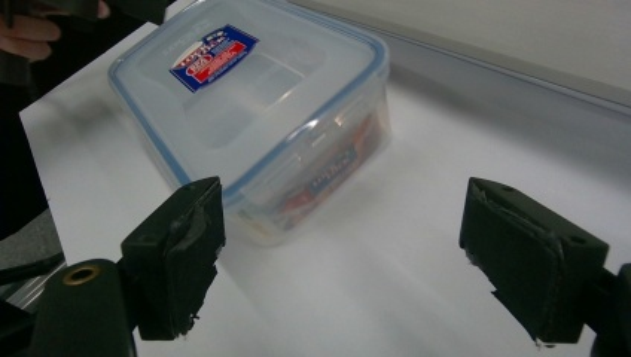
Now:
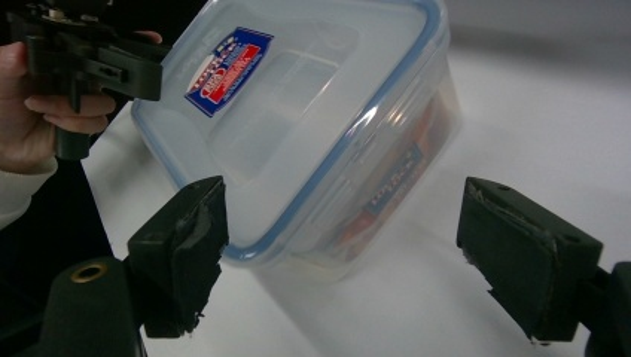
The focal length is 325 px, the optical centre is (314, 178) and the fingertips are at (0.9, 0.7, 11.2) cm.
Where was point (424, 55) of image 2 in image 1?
[368, 81]
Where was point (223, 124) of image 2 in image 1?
[201, 100]
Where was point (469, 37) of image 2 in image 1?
[406, 77]
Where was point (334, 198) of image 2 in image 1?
[287, 169]
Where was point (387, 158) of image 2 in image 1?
[331, 149]
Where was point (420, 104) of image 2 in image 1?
[361, 116]
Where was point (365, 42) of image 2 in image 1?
[328, 63]
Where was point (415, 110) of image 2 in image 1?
[357, 119]
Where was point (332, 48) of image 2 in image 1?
[302, 62]
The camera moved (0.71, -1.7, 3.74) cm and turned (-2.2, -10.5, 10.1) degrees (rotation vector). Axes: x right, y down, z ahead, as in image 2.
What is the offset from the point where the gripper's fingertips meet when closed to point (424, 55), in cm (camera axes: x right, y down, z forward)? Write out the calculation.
In image 1: (368, 81)
Lens distortion: small
With the camera's turn undone = (368, 81) rotated by (2.2, 10.5, -10.1) degrees = (412, 49)
Parallax in x = 412 − 424 = -12 px
Pixels from centre = 412 − 314 = 98 px
Depth = (focal length × move right − pixels from centre × move ahead) / parallax = (325 × 0.71 − 98 × 3.74) / (-12) = (230.75 − 366.52) / (-12) = -135.77 / (-12) = 11.3 cm
Right of the camera = (x − centre x) × depth / focal length = (424 − 314) × 11.3 / 325 = 3.8 cm
Down from the camera = (y − centre y) × depth / focal length = (55 − 178) × 11.3 / 325 = -4.3 cm
Offset = (right, down, depth) − fingertips = (3.8, -4.3, 11.3) − (0.9, 0.7, 11.2) = (2.9, -5.0, 0.1) cm
Between the fingers? no
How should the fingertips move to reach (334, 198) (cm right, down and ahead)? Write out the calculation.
In image 1: (287, 169)
Lens distortion: small
With the camera's turn undone = (287, 169) rotated by (2.2, 10.5, -10.1) degrees = (344, 156)
Parallax in y = 156 − 198 = -42 px
Pixels from centre = 156 − 178 = -22 px
Depth = (focal length × move down − pixels from centre × move ahead) / parallax = (325 × (-1.7) − (-22) × 3.74) / (-42) = (-552.5 − (-82.28)) / (-42) = -470.22 / (-42) = 11.2 cm
Right of the camera = (x − centre x) × depth / focal length = (334 − 314) × 11.2 / 325 = 0.7 cm
Down from the camera = (y − centre y) × depth / focal length = (198 − 178) × 11.2 / 325 = 0.7 cm
Offset = (right, down, depth) − fingertips = (0.7, 0.7, 11.2) − (0.9, 0.7, 11.2) = (-0.2, 0.0, 0.0) cm
Between the fingers? yes
